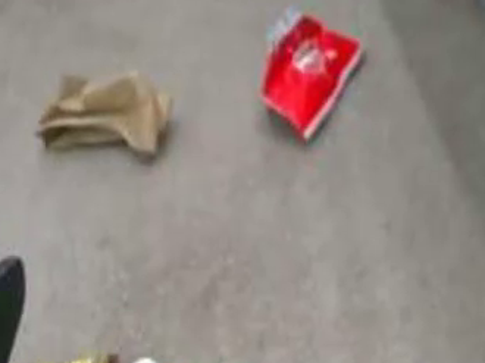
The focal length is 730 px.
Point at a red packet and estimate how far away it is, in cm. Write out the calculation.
Location: (313, 58)
Edges: (269, 54), (338, 95)
Apparent span = √((338 − 269)² + (95 − 54)²) = 80 px
Actual span ≈ 9.1 cm
Depth = focal length × actual span ÷ apparent span = 730 × 9.1 ÷ 80 = 83.0 cm
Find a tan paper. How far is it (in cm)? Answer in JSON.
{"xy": [108, 109], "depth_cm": 89.6}
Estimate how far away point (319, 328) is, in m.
0.641
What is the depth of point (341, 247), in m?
0.705
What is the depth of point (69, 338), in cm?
70.2
